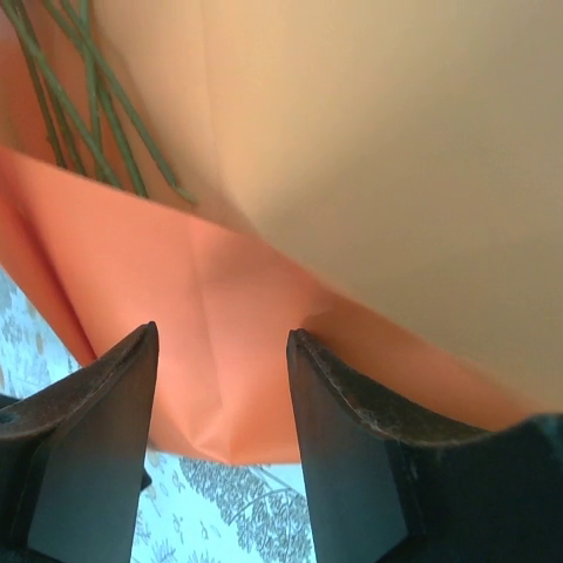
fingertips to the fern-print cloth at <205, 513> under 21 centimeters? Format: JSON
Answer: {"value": true}
